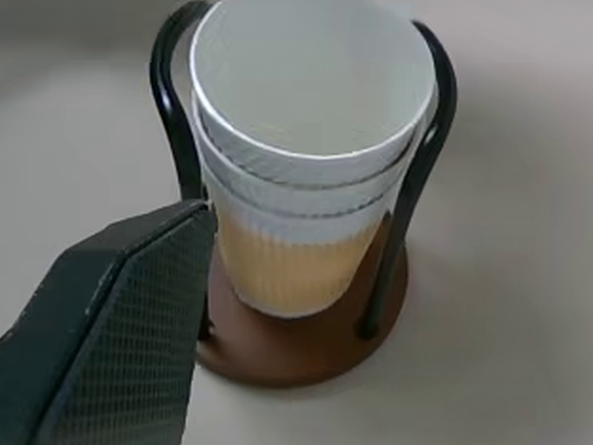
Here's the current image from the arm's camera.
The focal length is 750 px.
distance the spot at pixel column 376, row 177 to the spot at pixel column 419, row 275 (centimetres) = 12
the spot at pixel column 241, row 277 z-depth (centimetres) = 29
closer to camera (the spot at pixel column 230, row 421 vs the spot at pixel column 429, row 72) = spot at pixel column 429, row 72
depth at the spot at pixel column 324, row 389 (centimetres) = 30
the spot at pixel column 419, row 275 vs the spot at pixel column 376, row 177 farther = spot at pixel column 419, row 275
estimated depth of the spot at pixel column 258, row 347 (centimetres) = 30
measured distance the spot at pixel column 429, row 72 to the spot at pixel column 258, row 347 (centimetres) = 13
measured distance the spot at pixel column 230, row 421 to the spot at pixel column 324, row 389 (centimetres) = 4
